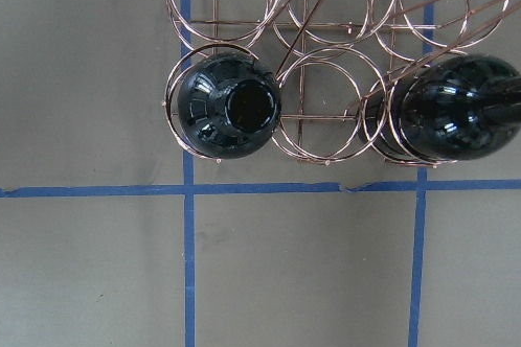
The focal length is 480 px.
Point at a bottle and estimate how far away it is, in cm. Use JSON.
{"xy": [227, 93], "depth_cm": 23.6}
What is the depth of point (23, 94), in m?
0.476
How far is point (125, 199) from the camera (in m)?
0.492
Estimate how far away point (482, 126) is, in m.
0.308
